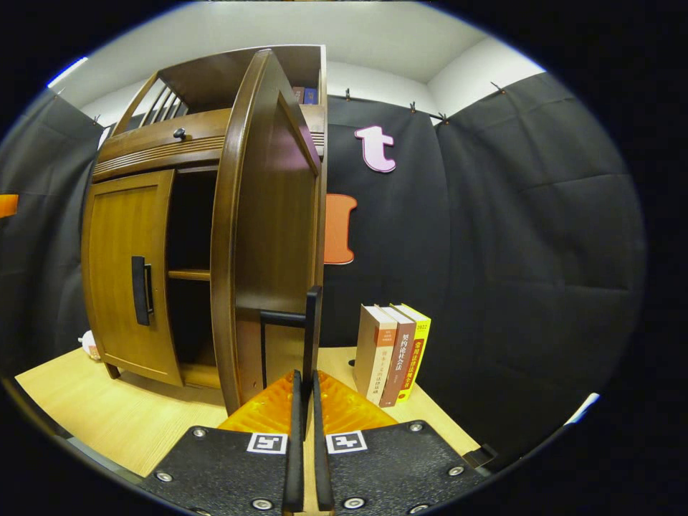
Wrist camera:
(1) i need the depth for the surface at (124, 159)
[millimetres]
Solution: Relative to the camera, the surface at (124, 159) sits at a depth of 281 mm.
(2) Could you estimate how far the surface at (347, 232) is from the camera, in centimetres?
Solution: The depth of the surface at (347, 232) is 95.3 cm.
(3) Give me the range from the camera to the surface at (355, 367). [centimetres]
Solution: The estimated depth of the surface at (355, 367) from the camera is 67.2 cm.
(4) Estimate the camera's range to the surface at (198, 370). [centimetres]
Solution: Relative to the camera, the surface at (198, 370) sits at a depth of 41.4 cm.
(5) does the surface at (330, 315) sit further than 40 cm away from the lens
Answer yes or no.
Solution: Yes.
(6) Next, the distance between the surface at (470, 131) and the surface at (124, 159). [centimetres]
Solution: In the real scene, the surface at (470, 131) and the surface at (124, 159) are separated by 141.9 cm, point to point.
